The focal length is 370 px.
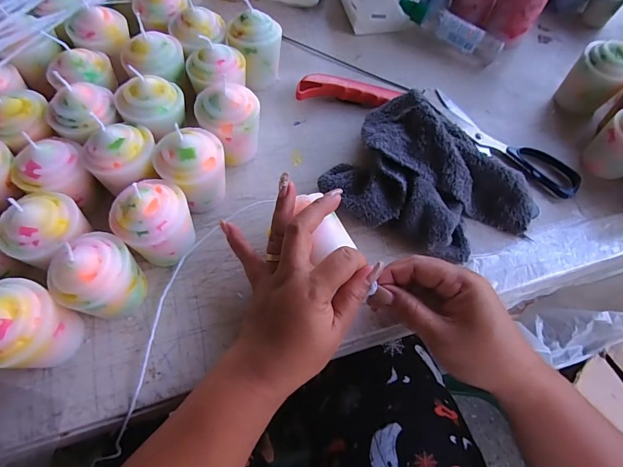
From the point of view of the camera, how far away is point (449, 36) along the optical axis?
459 mm

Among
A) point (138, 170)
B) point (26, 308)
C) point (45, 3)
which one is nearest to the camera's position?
point (26, 308)

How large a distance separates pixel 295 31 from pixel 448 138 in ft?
0.882

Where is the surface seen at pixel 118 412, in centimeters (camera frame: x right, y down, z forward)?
(-14.4, 13.3, 27.0)

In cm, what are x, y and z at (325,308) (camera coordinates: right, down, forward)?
(1.0, 5.1, 25.5)

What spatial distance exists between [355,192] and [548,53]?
35.9cm

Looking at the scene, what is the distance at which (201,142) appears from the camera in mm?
303

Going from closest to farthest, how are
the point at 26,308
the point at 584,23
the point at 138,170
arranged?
the point at 26,308
the point at 138,170
the point at 584,23

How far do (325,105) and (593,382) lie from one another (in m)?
0.420

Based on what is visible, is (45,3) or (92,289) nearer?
(92,289)

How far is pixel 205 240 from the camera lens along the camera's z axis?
0.334m

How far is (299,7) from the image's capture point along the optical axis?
0.503m

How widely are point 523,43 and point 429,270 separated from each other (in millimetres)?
403

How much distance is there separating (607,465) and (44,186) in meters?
0.448

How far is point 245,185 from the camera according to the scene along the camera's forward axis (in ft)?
1.200

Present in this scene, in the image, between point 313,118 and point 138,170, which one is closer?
point 138,170

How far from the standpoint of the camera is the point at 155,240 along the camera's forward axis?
0.895ft

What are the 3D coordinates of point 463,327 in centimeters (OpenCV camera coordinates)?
(9.8, 6.1, 24.5)

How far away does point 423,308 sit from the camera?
26.2 cm

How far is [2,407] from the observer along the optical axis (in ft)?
0.864

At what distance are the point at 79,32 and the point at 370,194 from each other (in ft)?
1.077

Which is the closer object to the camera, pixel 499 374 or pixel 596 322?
pixel 499 374

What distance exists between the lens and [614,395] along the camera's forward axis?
1.314ft
